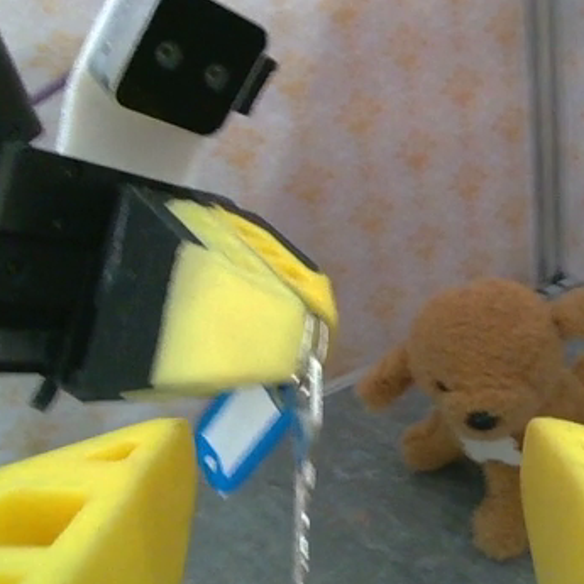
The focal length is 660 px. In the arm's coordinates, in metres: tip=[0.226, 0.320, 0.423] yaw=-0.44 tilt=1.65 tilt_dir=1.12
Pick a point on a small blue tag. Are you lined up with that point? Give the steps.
Small blue tag: at (241, 434)
Where the gripper would land if lowered vertically: below the picture
Error right in the picture ≈ -0.037 m
Error up in the picture ≈ 0.063 m
Picture right, in the arm's axes = (cos(yaw), sin(yaw)) = (cos(-0.44), sin(-0.44)) = (0.905, -0.426)
Picture up, in the arm's axes = (-sin(yaw), cos(yaw)) = (0.426, 0.905)
Move = error right * picture right + error up * picture up = -0.037 * (0.905, -0.426) + 0.063 * (0.426, 0.905) = (-0.007, 0.073) m
Target = tip + move = (0.226, 0.320) + (-0.007, 0.073) = (0.219, 0.393) m
Length of the move = sqrt((-0.007)^2 + 0.073^2) = 0.073 m
Lined up (within 0.02 m)? 0.073 >= 0.02, so no
